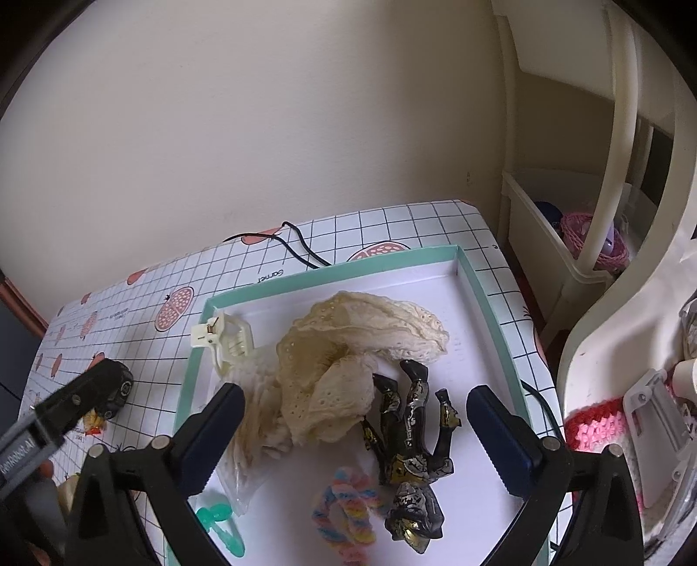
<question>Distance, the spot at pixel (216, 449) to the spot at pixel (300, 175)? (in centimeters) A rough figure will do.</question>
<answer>36</answer>
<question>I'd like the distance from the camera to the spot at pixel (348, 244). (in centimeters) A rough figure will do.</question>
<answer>28</answer>
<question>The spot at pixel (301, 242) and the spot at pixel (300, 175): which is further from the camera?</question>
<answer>spot at pixel (300, 175)</answer>
